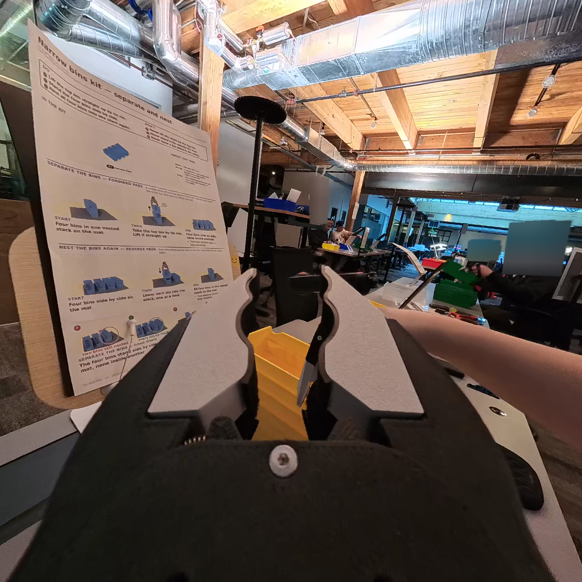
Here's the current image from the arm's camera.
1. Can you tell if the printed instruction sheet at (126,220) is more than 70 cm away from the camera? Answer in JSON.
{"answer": false}
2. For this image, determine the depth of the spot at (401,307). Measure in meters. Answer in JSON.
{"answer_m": 1.176}
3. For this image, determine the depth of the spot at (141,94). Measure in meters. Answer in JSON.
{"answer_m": 3.223}
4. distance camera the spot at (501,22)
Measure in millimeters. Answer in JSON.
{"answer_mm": 1654}
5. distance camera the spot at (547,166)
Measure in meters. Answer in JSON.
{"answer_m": 4.339}
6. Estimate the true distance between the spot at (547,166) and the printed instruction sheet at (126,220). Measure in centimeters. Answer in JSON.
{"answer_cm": 658.1}
